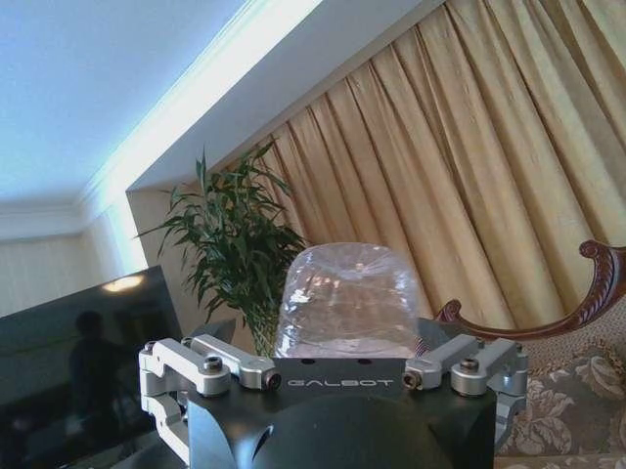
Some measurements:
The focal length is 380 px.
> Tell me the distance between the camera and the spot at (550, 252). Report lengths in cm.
188
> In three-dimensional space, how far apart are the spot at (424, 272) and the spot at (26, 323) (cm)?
218
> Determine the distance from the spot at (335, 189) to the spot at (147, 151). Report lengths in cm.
124
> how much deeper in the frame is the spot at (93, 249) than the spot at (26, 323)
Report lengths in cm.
112
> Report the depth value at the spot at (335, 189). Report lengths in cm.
258
